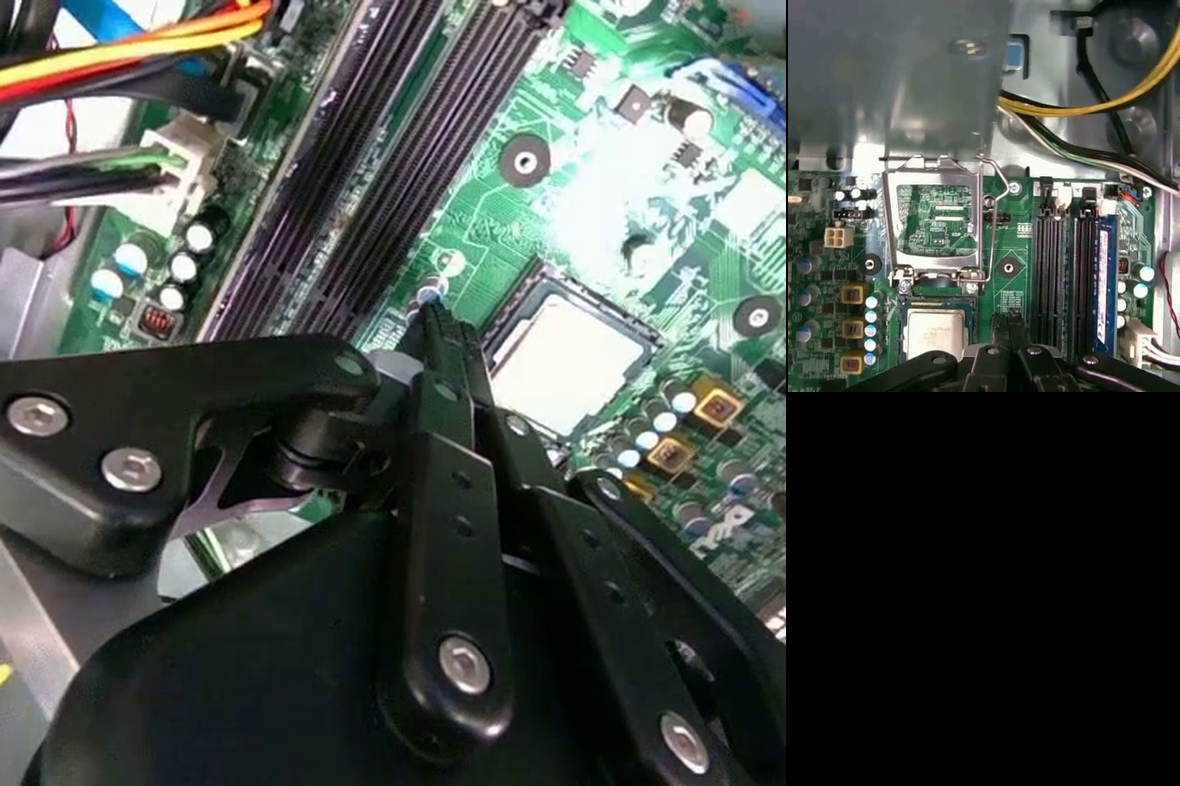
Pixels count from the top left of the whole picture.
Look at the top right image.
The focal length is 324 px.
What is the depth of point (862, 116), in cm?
8.9
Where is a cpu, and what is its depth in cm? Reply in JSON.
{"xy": [936, 335], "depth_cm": 16.8}
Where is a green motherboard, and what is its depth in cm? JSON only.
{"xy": [802, 270], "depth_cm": 16.5}
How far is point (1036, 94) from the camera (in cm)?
18.7
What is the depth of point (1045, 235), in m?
0.172
